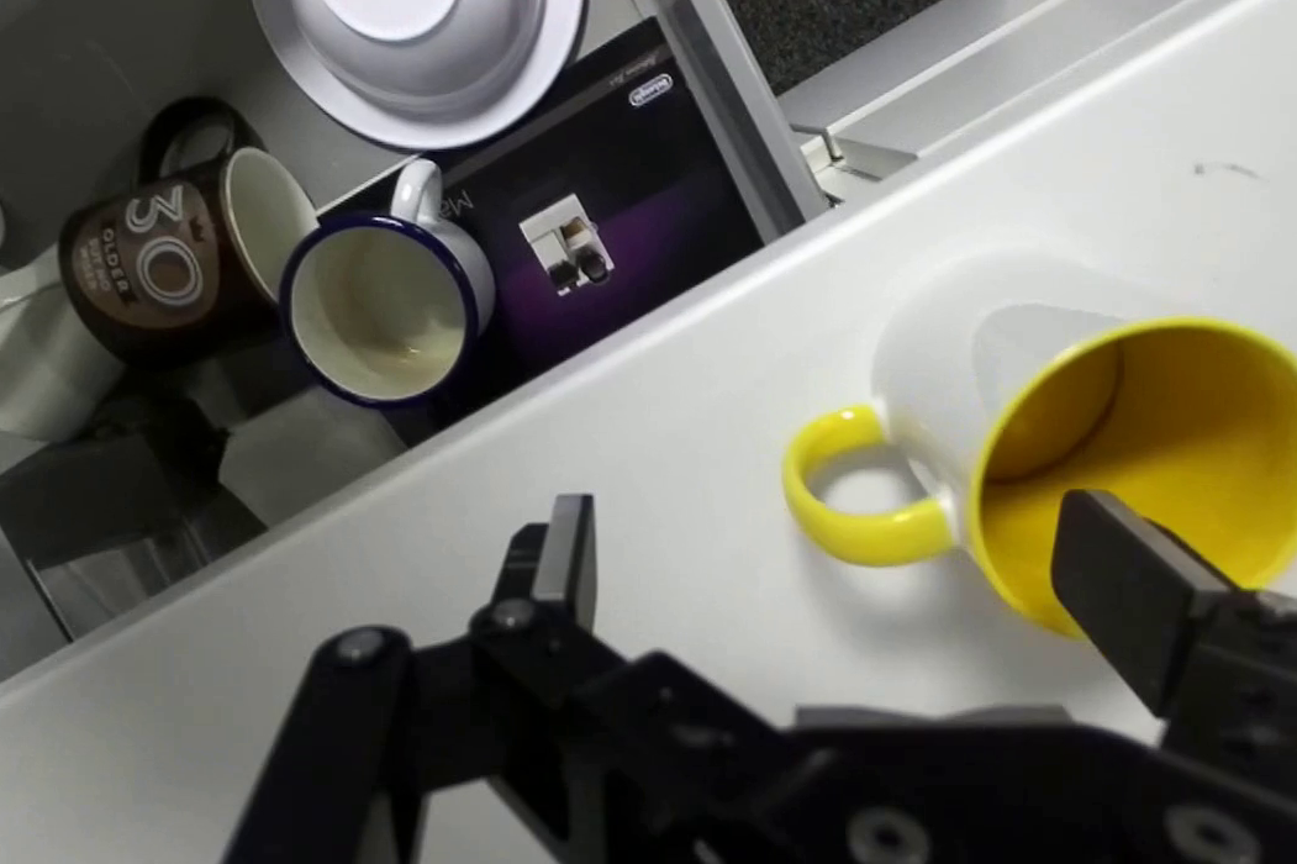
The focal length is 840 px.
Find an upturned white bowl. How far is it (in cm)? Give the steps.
Pixel: (409, 49)
Edges: (281, 62), (565, 62)
Size in the image = 565 - 281 = 284 px
Real size ≈ 14.5 cm
Distance from the camera = focal length × real size / size in the image = 840 × 14.5 / 284 = 42.9 cm
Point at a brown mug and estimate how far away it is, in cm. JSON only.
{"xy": [162, 259], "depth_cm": 38.1}
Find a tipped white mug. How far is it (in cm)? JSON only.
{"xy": [14, 358], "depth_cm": 41.9}
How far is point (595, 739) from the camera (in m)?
0.09
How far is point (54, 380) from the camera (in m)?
0.43
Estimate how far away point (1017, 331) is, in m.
0.21
